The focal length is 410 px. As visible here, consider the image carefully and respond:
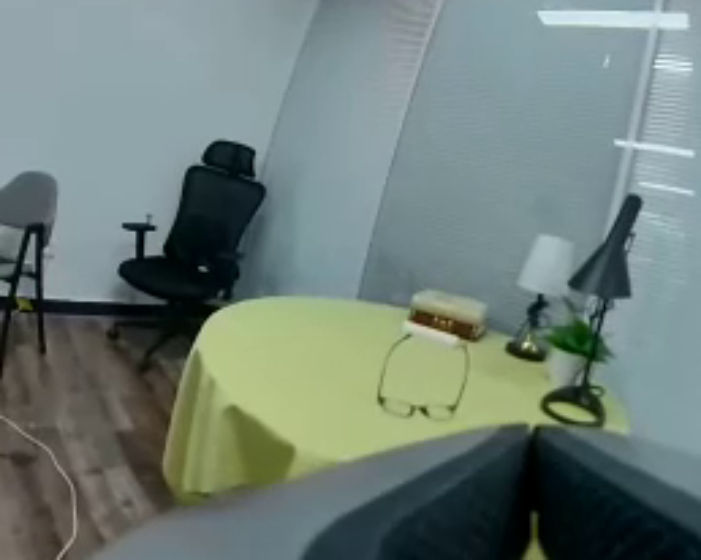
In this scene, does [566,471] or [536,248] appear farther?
[536,248]

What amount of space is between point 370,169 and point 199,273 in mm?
1197

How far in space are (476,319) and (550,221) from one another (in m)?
0.500

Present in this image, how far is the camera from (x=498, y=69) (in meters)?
1.544

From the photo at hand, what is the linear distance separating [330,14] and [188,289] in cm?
186.9

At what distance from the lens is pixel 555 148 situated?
1.351 meters

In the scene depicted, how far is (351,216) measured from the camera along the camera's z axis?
6.966ft

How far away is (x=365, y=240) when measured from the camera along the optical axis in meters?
2.039

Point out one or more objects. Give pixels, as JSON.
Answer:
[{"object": "glasses", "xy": [400, 406]}]

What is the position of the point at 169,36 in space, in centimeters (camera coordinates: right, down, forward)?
(-116.0, -135.0, 228.2)

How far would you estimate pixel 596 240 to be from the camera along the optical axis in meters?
1.234

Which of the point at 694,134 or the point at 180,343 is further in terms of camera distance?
the point at 180,343

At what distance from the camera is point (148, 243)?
8.630 feet

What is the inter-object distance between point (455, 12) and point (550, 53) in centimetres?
62.5

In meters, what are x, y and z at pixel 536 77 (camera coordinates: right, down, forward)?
(0.708, -0.829, 1.411)

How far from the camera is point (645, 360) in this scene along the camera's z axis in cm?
110.7

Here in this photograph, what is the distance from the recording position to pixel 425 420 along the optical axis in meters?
0.694

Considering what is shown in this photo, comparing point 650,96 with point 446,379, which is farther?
point 650,96
